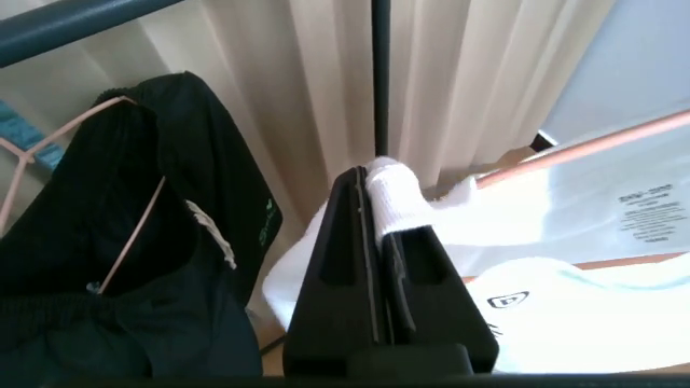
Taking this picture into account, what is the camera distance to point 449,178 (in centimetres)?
134.3

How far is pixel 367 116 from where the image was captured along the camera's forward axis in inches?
31.26

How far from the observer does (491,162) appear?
4.869 feet

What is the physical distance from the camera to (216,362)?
0.502 metres
